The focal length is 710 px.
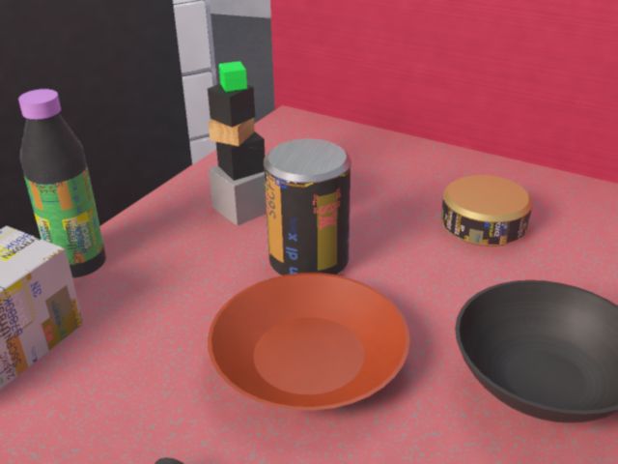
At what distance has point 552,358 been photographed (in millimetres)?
546

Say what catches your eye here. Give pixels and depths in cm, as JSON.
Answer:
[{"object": "can", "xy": [308, 207], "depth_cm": 58.6}, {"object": "bowl", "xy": [544, 349], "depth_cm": 55.4}, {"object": "cube", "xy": [231, 105], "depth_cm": 65.7}, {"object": "block", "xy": [238, 195], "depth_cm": 69.7}]

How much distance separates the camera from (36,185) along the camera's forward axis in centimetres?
59.5

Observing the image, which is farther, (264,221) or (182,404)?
(264,221)

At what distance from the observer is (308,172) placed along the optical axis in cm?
57.8

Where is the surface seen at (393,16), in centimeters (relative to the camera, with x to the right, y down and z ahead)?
(9.7, -24.6, 81.4)

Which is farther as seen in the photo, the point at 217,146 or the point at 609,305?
the point at 217,146

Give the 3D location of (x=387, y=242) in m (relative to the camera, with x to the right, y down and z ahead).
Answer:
(0.076, 0.010, 0.687)

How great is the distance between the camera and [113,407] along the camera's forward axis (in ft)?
1.695

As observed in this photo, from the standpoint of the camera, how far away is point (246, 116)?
2.223 feet

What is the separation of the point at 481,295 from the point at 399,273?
107 millimetres

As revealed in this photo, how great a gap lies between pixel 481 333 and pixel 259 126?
461 mm

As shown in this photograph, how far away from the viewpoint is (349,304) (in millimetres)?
589

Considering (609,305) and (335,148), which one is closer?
(609,305)

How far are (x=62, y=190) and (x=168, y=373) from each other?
7.19 inches

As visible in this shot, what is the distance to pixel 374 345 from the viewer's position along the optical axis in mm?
555

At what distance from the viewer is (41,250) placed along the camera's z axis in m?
0.548

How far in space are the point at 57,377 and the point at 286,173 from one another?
0.238 m
